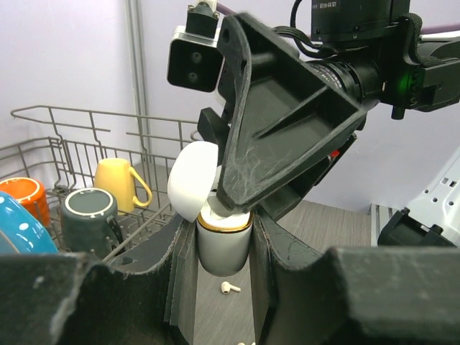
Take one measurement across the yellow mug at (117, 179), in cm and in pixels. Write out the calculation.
True size ≈ 12.6 cm
Edges: (99, 162), (145, 206)
Apparent size = √((145 − 99)² + (206 − 162)²) = 64 px
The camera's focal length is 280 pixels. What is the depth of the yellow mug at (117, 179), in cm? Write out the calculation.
Depth = focal length × true size / apparent size = 280 × 12.6 / 64 = 55.1 cm
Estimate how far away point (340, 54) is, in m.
0.22
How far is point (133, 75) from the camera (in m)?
0.86
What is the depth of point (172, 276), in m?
0.07
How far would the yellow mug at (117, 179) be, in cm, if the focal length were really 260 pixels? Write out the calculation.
Depth = focal length × true size / apparent size = 260 × 12.6 / 64 = 51.2 cm
